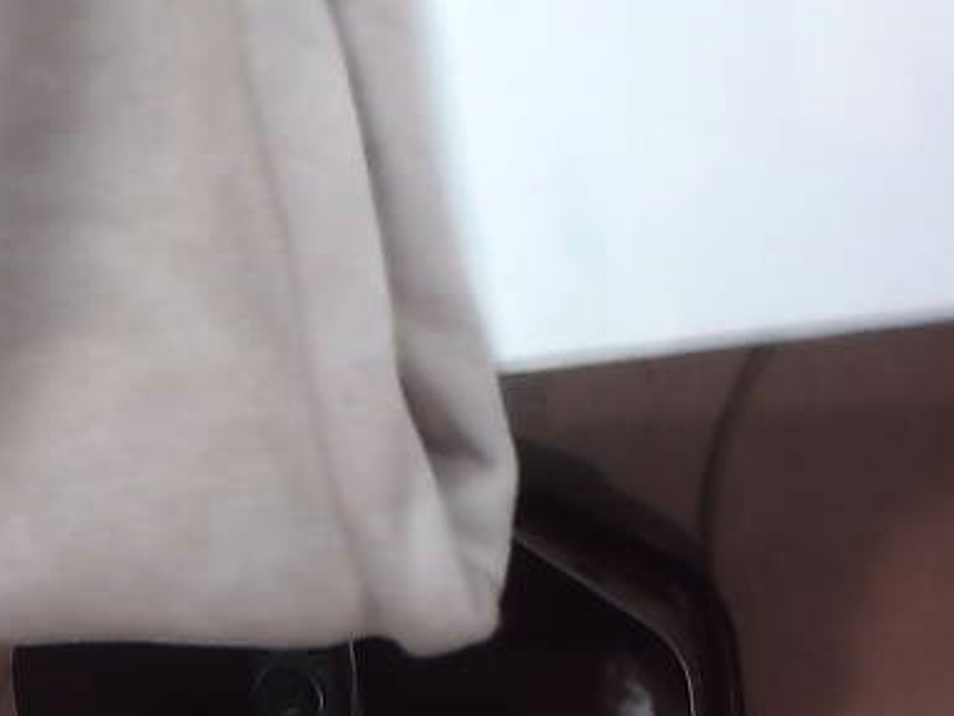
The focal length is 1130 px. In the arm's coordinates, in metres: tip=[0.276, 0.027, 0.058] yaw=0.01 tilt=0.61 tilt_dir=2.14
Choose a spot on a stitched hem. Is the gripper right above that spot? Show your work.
Stitched hem: at (324, 262)
Where the gripper would land: (318, 596)
Offset right in the picture: about -0.004 m
Offset up in the picture: about 0.033 m
Picture right, in the arm's axes = (cos(yaw), sin(yaw)) = (cos(0.01), sin(0.01)) = (1.000, 0.010)
Picture up, in the arm's axes = (-sin(yaw), cos(yaw)) = (-0.010, 1.000)
Move = offset right * picture right + offset up * picture up = -0.004 * (1.000, 0.010) + 0.033 * (-0.010, 1.000) = (-0.004, 0.033) m
Target = tip + move = (0.276, 0.027) + (-0.004, 0.033) = (0.272, 0.060) m
Distance to move = sqrt((-0.004)^2 + 0.033^2) = 0.033 m
Lined up (within 0.02 m)? 0.033 >= 0.02, so no
